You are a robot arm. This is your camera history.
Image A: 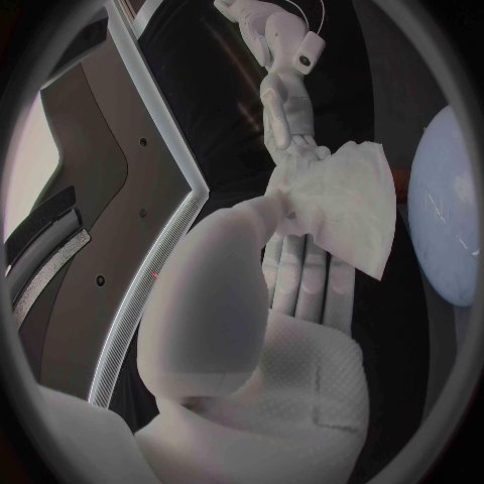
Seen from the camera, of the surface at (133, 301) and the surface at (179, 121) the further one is the surface at (179, 121).
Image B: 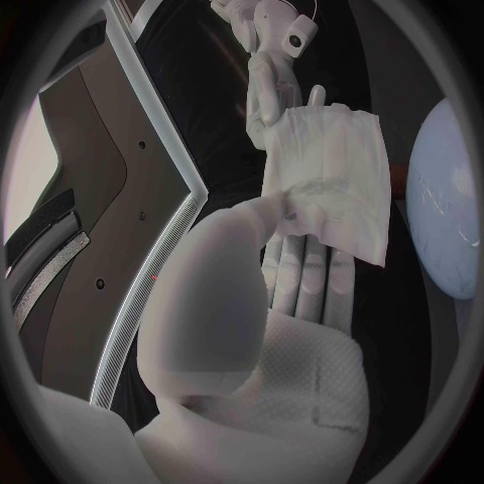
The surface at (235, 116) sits 35.1 inches from the camera.
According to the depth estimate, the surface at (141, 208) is 38.9 inches from the camera.
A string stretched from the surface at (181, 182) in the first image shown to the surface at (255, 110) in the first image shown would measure 36.0 inches.
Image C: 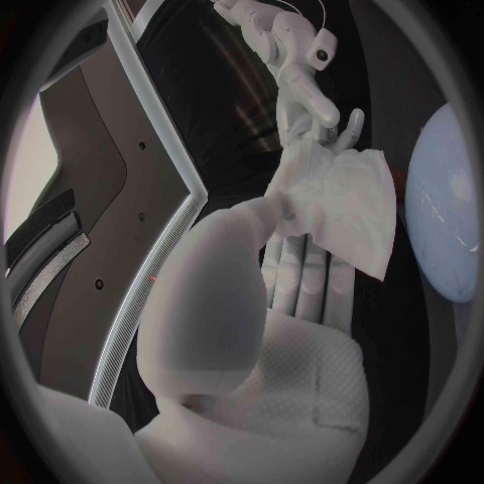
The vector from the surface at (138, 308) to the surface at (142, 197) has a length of 30.6 inches.
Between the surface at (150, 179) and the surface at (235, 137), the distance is 32.5 inches.
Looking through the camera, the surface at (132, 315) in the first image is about 34.5 inches away.
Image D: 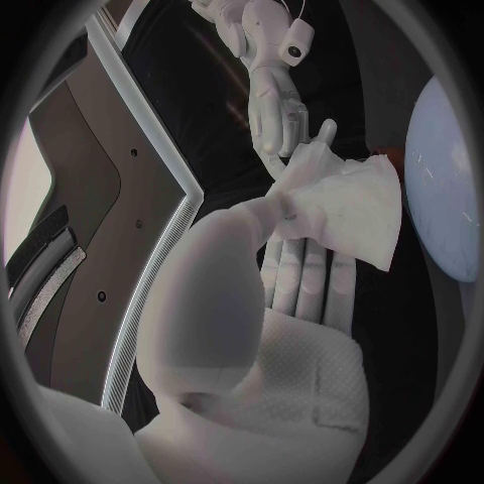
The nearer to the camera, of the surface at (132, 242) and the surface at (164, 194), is the surface at (132, 242).
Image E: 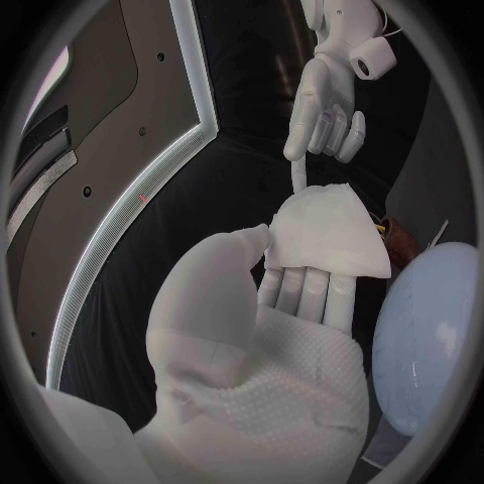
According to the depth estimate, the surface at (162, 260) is 30.6 inches from the camera.
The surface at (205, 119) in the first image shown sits 39.8 inches from the camera.
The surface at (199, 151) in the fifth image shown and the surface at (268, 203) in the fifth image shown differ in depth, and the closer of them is the surface at (268, 203) in the fifth image shown.
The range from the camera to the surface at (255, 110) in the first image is 32.0 inches.
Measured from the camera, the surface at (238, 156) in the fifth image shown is 43.1 inches away.
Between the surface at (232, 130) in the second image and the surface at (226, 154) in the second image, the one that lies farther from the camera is the surface at (226, 154) in the second image.
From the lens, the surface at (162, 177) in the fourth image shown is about 45.6 inches away.
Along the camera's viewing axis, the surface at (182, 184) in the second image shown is 51.4 inches out.
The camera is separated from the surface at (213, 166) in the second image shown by 52.6 inches.
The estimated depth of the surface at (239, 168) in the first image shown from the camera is 48.7 inches.
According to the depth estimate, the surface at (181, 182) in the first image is 50.5 inches from the camera.
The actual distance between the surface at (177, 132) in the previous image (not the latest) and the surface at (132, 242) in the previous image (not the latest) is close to 37.8 inches.
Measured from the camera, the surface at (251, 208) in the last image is 33.1 inches away.
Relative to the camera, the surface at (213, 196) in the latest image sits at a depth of 37.0 inches.
